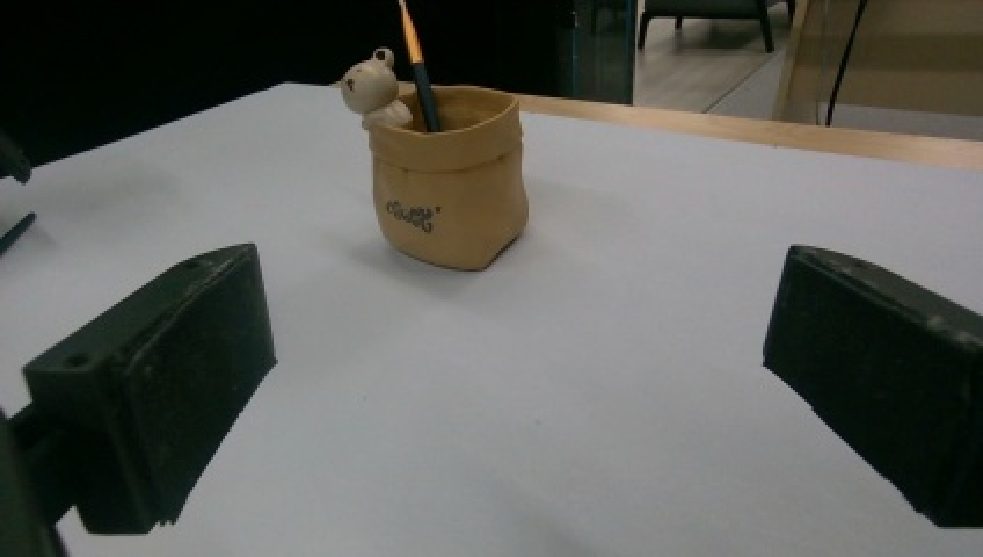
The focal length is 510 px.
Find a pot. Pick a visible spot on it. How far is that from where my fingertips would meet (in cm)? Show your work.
Where the fingertips would meet: at (530, 307), depth ≈ 11.2 cm
Pot: at (448, 189), depth ≈ 23.8 cm
Forward = object depth - fingertip depth = 23.8 - 11.2 = 12.6 cm
Right of the fingertips ≈ -2.9 cm
Down from the fingertips ≈ -4.8 cm
Straight-line distance = √(forward² + right² + down²) = √(12.6² + (-2.9)² + (-4.8)²) = 13.8 cm
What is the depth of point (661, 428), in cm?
17.4
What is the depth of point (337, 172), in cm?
40.0
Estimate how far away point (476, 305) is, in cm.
24.4
